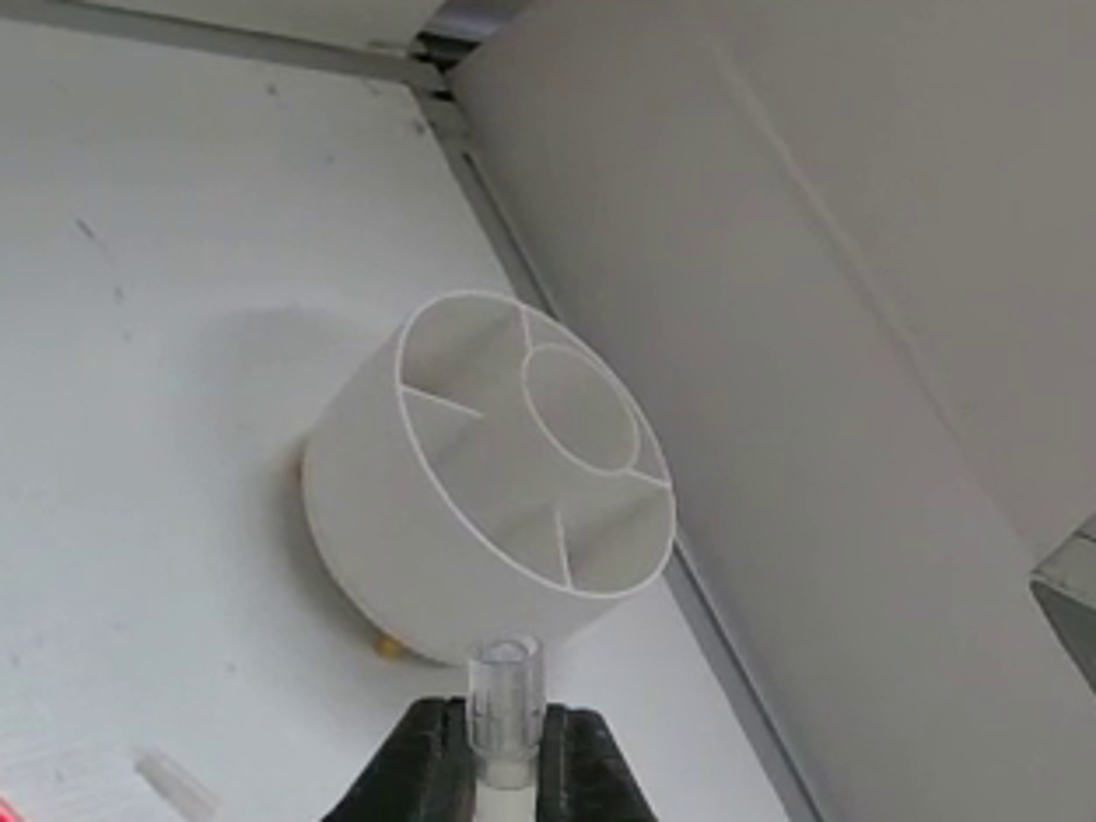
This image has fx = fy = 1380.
need width of the white container
A: 14.6 centimetres
B: 23.2 centimetres
A
